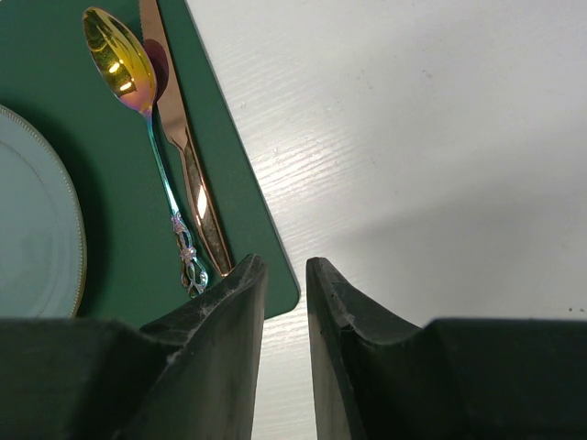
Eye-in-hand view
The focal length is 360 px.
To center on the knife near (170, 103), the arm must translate left.
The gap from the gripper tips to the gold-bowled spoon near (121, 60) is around 17.6 cm.
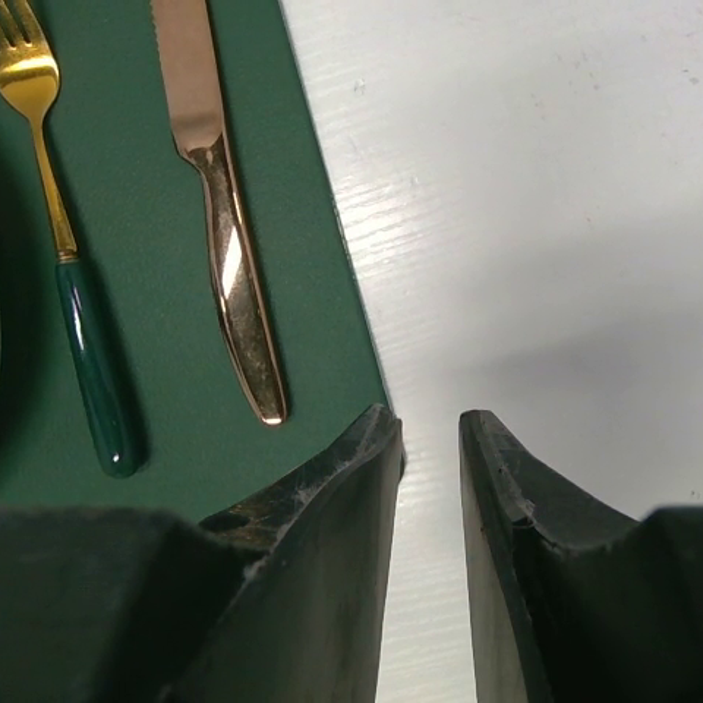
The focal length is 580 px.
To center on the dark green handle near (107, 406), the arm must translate left.
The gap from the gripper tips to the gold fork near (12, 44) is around 19.3 cm.
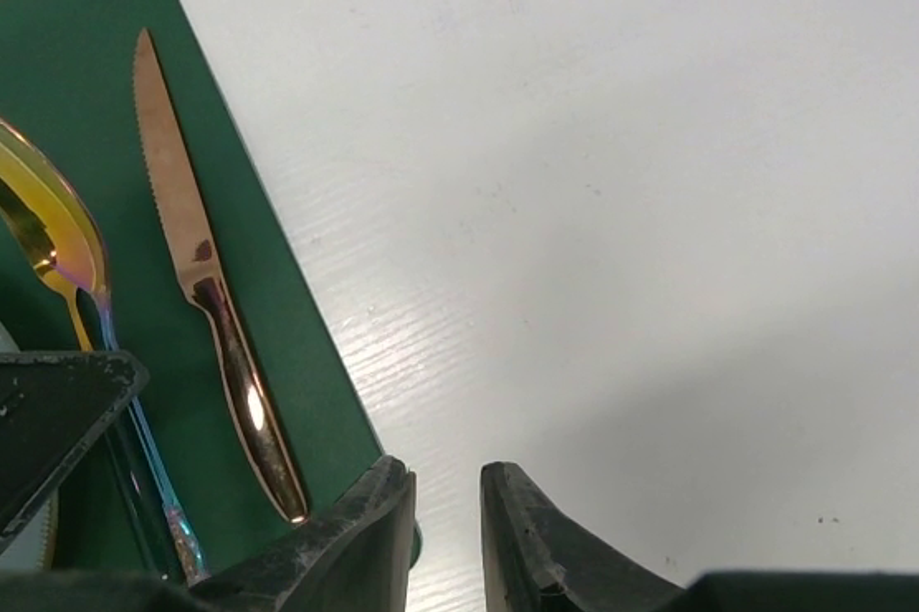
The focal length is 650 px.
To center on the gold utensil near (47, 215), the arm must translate left.
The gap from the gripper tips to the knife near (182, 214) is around 19.0 cm.
